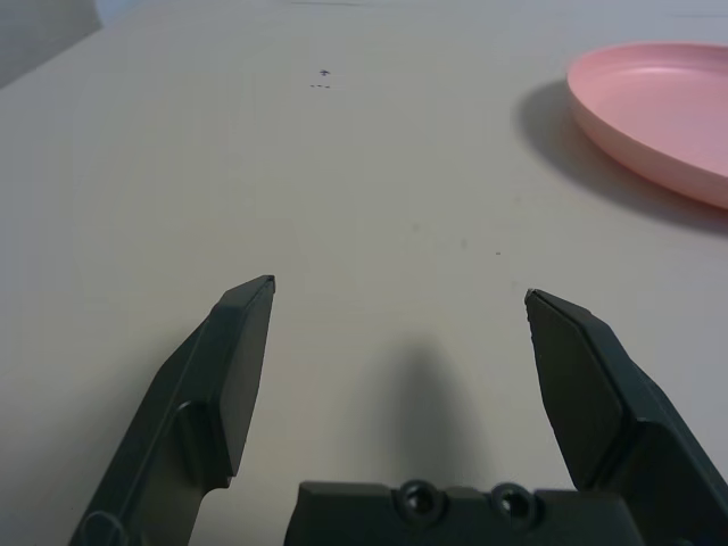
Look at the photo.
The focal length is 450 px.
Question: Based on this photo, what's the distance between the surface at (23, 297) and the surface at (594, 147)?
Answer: 29.7 centimetres

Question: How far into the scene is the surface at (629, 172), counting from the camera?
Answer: 24.0 centimetres

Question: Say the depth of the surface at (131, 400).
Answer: 15.6 centimetres

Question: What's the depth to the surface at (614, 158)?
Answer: 23.8 centimetres

